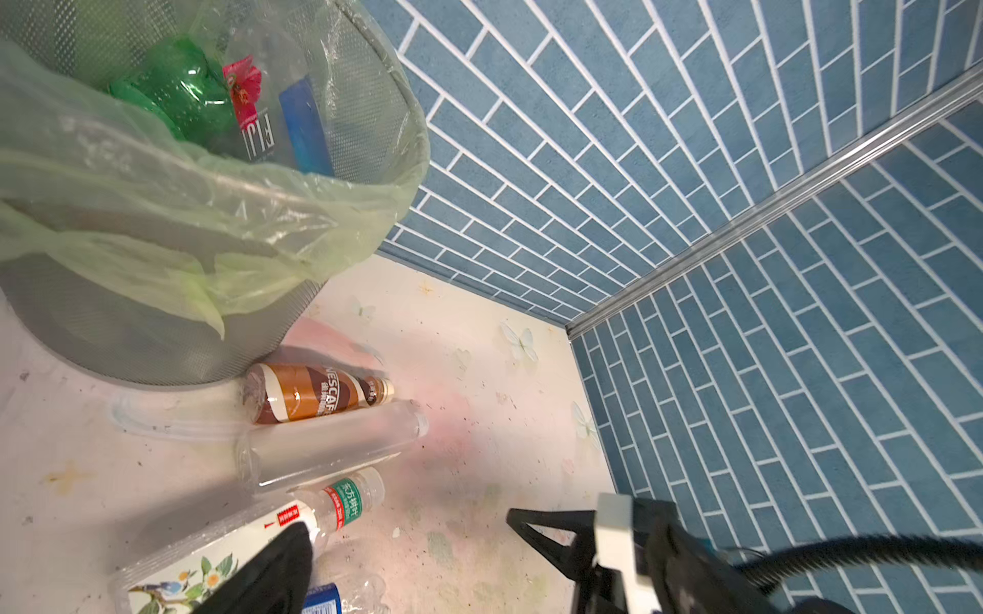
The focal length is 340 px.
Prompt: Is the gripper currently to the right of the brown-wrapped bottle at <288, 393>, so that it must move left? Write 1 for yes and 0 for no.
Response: 1

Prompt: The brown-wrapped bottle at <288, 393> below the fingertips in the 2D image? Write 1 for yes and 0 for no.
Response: 0

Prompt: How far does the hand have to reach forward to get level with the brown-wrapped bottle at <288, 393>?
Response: roughly 22.1 centimetres

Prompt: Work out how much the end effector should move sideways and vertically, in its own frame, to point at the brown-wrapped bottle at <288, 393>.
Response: 18.4 centimetres to the left, then 11.2 centimetres down

